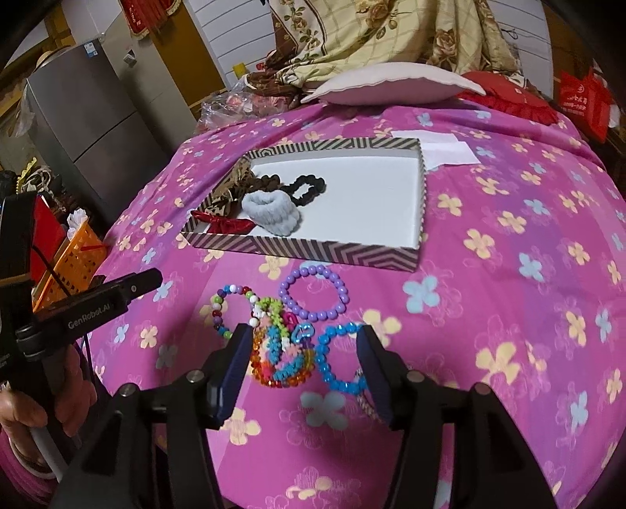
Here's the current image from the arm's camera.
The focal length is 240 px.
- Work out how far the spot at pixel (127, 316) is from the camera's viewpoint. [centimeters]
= 32.3
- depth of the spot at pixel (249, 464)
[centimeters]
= 15.4
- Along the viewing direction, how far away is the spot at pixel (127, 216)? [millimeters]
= 619
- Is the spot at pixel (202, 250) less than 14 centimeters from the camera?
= no
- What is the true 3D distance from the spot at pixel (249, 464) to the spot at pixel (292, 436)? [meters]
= 0.051
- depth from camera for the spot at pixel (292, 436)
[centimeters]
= 16.4
